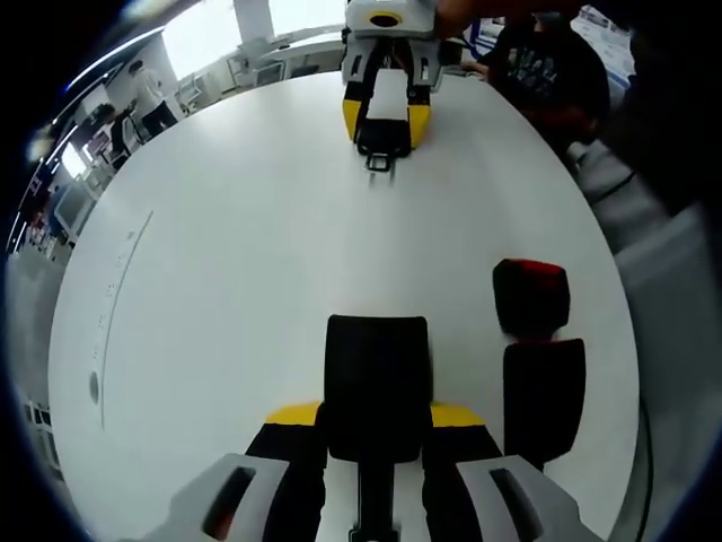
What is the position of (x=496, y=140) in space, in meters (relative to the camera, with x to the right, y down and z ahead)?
(0.158, -0.186, 0.230)

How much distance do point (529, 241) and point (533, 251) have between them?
0.033ft

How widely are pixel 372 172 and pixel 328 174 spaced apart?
41 millimetres

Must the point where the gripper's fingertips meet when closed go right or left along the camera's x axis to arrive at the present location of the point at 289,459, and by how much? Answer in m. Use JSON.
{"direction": "left", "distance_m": 0.030}

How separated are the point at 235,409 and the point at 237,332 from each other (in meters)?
0.054

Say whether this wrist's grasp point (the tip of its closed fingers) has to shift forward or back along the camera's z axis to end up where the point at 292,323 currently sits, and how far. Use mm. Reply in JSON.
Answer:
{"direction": "forward", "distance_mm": 34}

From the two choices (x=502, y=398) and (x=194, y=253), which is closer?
(x=502, y=398)

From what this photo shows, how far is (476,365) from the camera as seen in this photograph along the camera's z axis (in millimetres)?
133

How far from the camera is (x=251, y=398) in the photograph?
0.425 ft

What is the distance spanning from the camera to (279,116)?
0.275 m

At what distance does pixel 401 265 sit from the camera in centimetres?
16.2

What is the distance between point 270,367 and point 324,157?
20.2 cm

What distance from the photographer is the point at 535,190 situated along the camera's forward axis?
19.3cm

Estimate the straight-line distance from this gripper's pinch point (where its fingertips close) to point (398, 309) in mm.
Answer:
58

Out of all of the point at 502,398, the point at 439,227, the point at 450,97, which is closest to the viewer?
the point at 502,398

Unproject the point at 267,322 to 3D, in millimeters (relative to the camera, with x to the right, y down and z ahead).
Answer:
(-70, 23, 150)

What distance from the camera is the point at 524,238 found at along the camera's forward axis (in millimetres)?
169

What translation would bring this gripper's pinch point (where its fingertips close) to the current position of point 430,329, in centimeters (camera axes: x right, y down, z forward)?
(3.3, -3.3, 2.9)

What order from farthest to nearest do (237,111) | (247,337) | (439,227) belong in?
(237,111) > (439,227) > (247,337)

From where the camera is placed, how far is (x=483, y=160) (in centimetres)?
21.0

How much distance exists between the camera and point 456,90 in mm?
303

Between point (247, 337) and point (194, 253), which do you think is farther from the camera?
point (194, 253)

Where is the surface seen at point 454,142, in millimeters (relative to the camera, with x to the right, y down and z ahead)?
(93, -164, 224)

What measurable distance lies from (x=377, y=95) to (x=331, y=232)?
0.286 meters

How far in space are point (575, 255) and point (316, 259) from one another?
230 millimetres

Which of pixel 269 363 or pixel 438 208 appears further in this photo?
pixel 438 208

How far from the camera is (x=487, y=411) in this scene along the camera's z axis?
12.1 centimetres
